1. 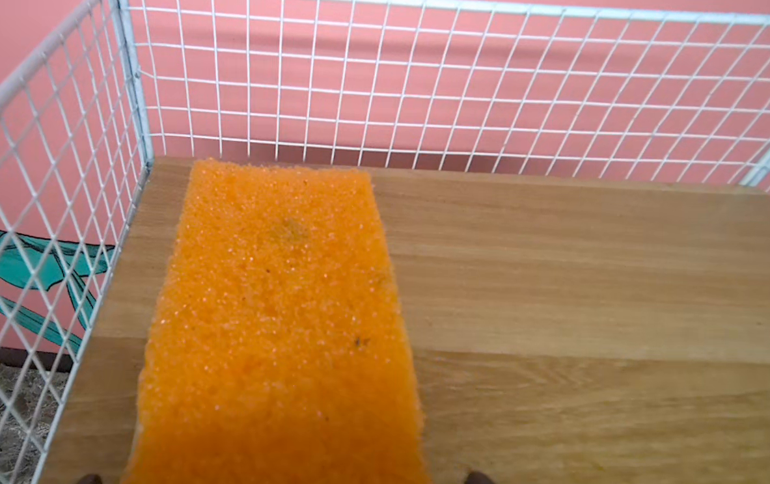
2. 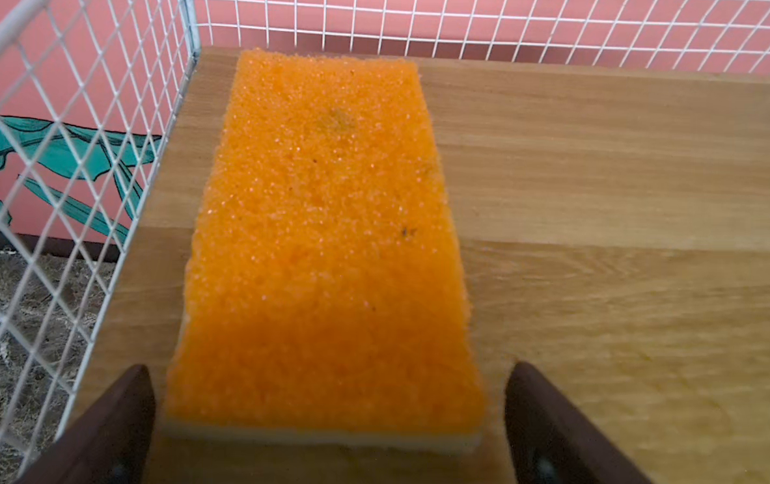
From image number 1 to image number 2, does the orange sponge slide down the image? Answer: no
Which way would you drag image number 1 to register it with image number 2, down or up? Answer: up
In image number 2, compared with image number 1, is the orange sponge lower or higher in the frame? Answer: higher
